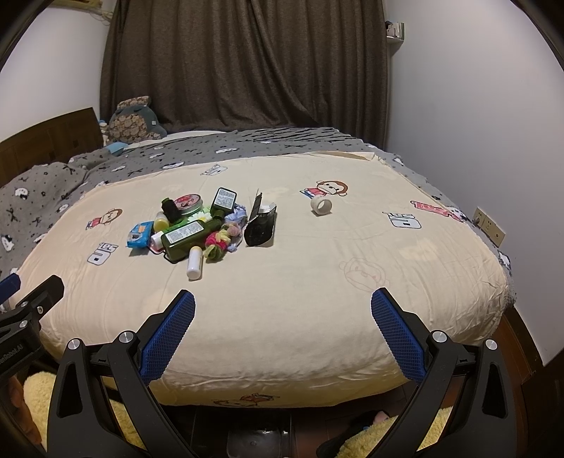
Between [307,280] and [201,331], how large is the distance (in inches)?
5.65

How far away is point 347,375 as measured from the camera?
0.702ft

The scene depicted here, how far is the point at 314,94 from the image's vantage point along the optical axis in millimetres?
1483

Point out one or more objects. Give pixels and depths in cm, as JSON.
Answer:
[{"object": "white tube", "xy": [194, 262], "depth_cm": 27.9}]

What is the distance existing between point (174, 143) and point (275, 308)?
128.1 cm

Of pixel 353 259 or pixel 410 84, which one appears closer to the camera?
pixel 353 259

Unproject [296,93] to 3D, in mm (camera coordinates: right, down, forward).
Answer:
(118, -1072, 1445)

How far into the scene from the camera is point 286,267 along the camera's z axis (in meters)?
0.289

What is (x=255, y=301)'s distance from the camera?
24.6cm

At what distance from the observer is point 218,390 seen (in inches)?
8.31

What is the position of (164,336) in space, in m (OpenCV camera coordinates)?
(-0.048, 0.043, 0.073)

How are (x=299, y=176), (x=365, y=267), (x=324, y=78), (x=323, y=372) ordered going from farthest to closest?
(x=324, y=78)
(x=299, y=176)
(x=365, y=267)
(x=323, y=372)

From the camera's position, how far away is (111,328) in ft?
0.666

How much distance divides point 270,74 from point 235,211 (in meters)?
1.461

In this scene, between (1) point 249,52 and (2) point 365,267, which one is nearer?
(2) point 365,267

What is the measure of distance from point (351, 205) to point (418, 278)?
0.215 metres

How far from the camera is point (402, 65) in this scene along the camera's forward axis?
1197 mm

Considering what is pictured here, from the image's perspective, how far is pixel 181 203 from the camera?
0.408 metres
